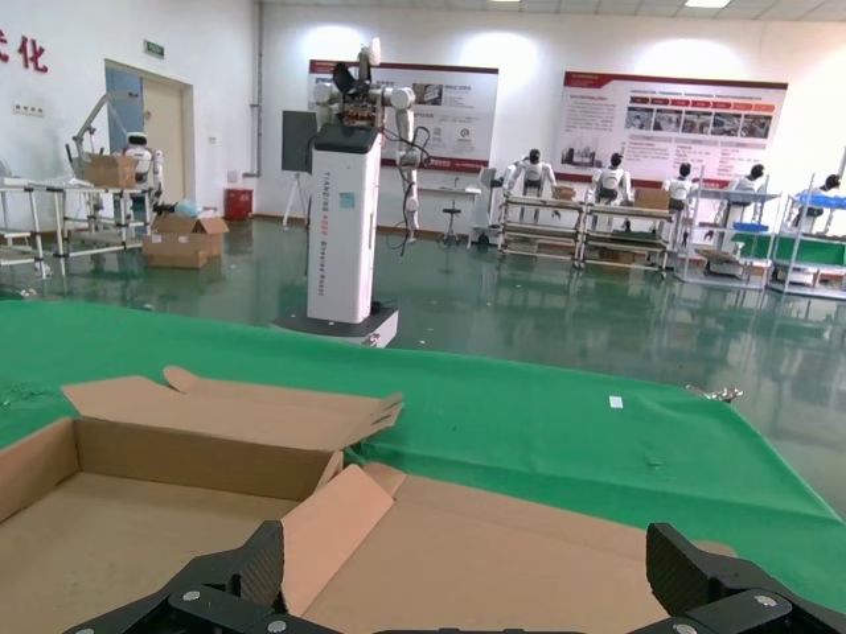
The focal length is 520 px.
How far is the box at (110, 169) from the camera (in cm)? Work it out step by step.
Actual size: about 29.4 cm
Edge pixels: (110, 155), (110, 188)
Apparent size = 188 - 155 = 33 px
Distance = focal length * actual size / apparent size = 520 * 29.4 / 33 = 463.3 cm
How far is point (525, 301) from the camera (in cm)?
441.5
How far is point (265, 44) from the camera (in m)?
6.823
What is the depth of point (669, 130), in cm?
606.1
